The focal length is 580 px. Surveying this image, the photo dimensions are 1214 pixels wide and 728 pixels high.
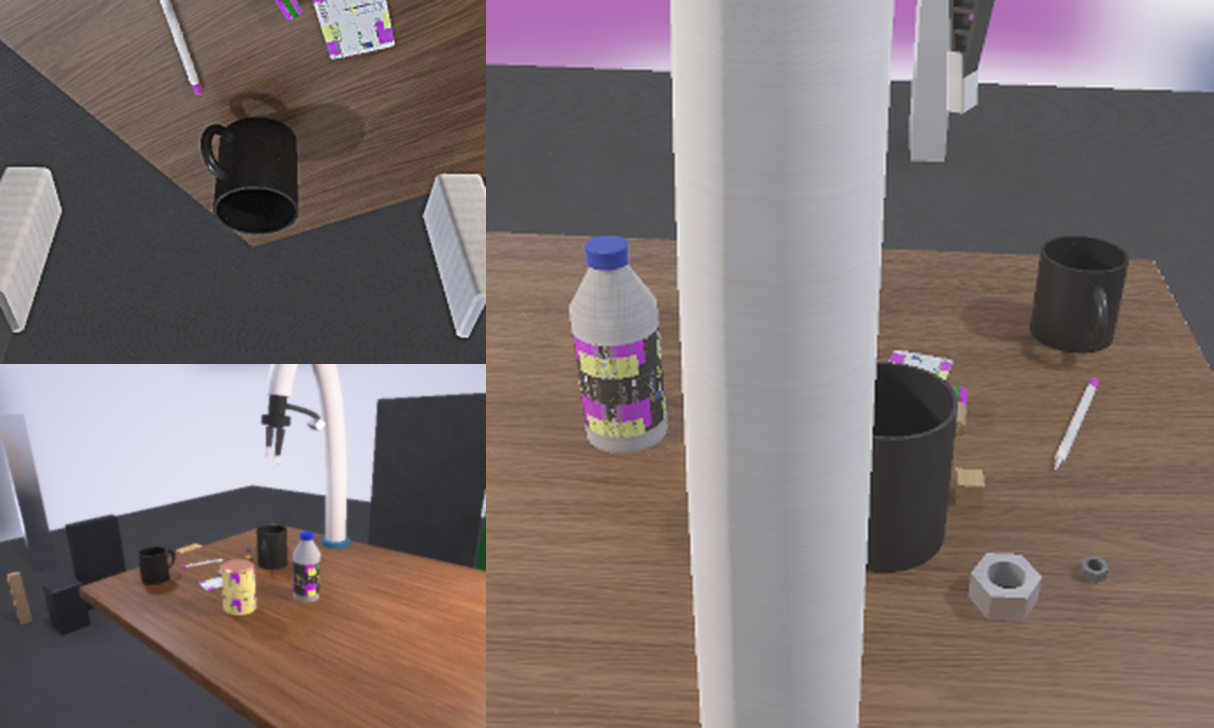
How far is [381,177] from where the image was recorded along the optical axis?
623mm

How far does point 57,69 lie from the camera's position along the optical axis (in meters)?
0.52

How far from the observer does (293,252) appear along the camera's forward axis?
2619 mm

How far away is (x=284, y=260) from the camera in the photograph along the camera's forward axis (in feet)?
8.81
